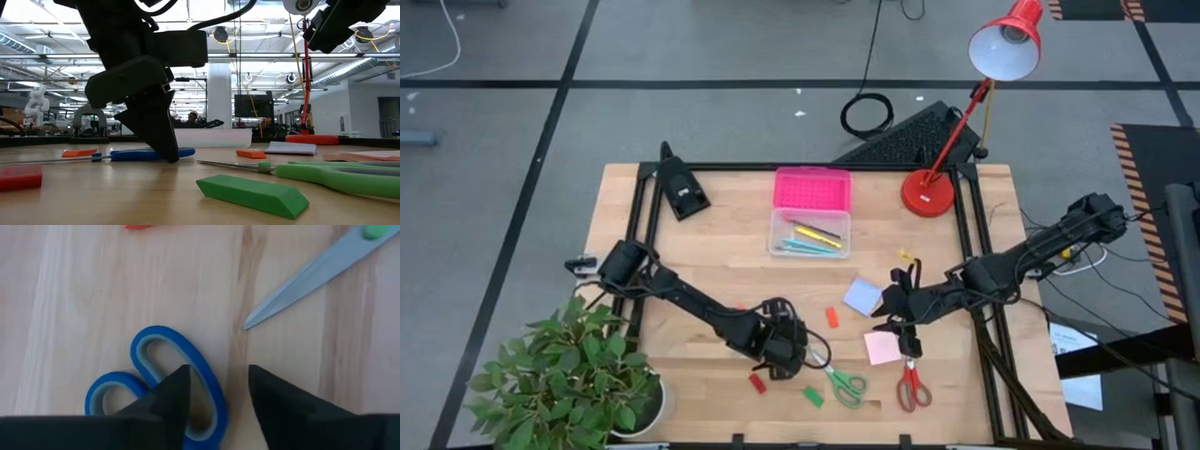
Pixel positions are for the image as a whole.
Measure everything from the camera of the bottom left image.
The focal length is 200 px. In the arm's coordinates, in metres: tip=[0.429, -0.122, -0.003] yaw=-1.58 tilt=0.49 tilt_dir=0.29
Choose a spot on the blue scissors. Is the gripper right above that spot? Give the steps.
Blue scissors: at (215, 392)
Going straight down, the gripper lands at: (220, 374)
Gap right in the image ≈ -0.002 m
Gap up in the image ≈ -0.009 m
Image right, in the arm's axes = (cos(yaw), sin(yaw)) = (cos(-1.58), sin(-1.58)) = (-0.009, -1.000)
Image up, in the arm's axes = (-sin(yaw), cos(yaw)) = (1.000, -0.009)
Move = gap right × image right + gap up × image up = -0.002 × (-0.009, -1.000) + (-0.009) × (1.000, -0.009) = (-0.009, 0.002) m
New position = tip + move = (0.429, -0.122) + (-0.009, 0.002) = (0.420, -0.120) m
Distance to move = √((-0.009)² + 0.002²) = 0.009 m
Lined up (within 0.02 m)? 0.009 < 0.02, so yes
